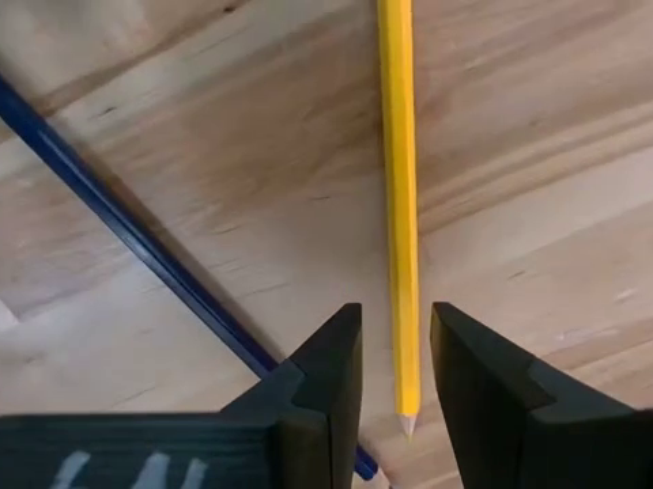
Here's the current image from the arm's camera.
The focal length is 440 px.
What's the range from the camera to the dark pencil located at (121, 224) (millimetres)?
123
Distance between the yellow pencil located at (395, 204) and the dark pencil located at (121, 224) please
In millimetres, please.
74
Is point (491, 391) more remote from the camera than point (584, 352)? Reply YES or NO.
NO
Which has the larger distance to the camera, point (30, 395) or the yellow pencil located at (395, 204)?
point (30, 395)
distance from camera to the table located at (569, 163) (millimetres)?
112
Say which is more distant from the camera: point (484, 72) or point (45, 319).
point (45, 319)
